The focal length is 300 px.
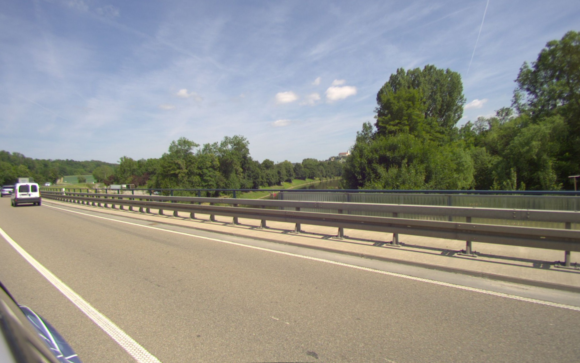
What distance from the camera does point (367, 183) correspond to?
27107 mm

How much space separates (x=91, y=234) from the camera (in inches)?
369

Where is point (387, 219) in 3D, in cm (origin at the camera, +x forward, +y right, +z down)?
(601, 204, 75)

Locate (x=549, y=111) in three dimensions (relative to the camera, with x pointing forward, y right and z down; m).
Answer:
(39.94, 34.94, -8.86)

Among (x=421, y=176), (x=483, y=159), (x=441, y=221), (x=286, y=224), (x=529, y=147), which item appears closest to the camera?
(x=441, y=221)

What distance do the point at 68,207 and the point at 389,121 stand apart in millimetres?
36444

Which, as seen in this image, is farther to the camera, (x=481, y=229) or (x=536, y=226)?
(x=481, y=229)

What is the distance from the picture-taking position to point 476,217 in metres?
5.39

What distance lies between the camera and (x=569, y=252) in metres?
4.86

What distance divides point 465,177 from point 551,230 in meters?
39.6

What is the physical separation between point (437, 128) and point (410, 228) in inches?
1606

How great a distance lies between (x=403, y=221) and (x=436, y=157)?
25.3 m

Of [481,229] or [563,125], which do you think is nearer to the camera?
[481,229]

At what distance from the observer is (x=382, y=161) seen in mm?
28426

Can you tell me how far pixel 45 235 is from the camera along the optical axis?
9.41m

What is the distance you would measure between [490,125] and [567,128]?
37.0 feet

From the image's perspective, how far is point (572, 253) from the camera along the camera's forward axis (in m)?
4.56

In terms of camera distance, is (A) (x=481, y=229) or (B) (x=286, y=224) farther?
(B) (x=286, y=224)

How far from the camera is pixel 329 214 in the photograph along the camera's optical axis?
6.92 m

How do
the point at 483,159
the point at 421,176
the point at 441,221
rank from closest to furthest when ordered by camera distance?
the point at 441,221 → the point at 421,176 → the point at 483,159

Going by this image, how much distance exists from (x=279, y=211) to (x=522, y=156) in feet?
136

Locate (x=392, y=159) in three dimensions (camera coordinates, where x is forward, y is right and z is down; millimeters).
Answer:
(25462, 9023, -1744)

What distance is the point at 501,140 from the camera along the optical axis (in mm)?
44842
